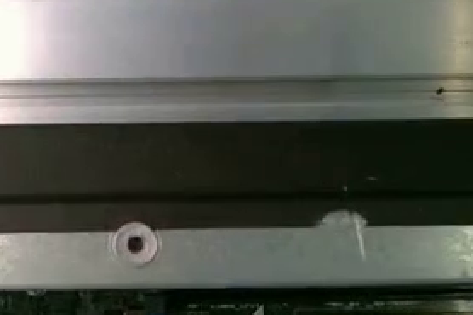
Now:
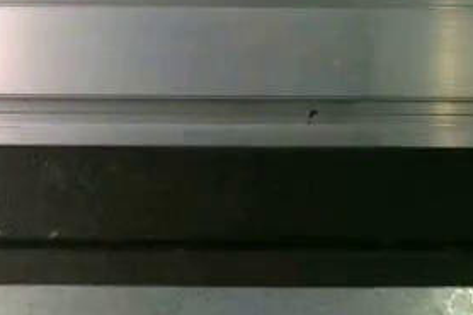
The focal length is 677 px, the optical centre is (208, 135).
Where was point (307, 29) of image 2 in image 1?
[436, 12]
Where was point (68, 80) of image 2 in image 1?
[216, 63]
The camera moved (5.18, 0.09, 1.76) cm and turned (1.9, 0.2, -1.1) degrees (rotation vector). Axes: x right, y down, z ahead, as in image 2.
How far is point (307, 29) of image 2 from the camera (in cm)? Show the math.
Same point in image 1: (436, 12)
Lens distortion: small
Corrected for the turn = (436, 12) rotated by (-1.9, -0.2, 1.1) degrees = (434, 40)
Disparity in x = 434 - 307 = 127 px
Pixels from centre = 434 - 208 = 226 px
Depth = (focal length * move right - pixels from centre * move ahead) / disparity = (677 * 5.18 - 226 * 1.76) / 127 = (3506.86 - 397.76) / 127 = 3109.1 / 127 = 24.5 cm
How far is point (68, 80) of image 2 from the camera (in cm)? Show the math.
Same point in image 1: (216, 63)
Lens distortion: small
Corrected for the turn = (216, 63) rotated by (-1.9, -0.2, 1.1) degrees = (215, 86)
Disparity in x = 215 - 68 = 147 px
Pixels from centre = 215 - 208 = 7 px
Depth = (focal length * move right - pixels from centre * move ahead) / disparity = (677 * 5.18 - 7 * 1.76) / 147 = (3506.86 - 12.32) / 147 = 3494.54 / 147 = 23.8 cm
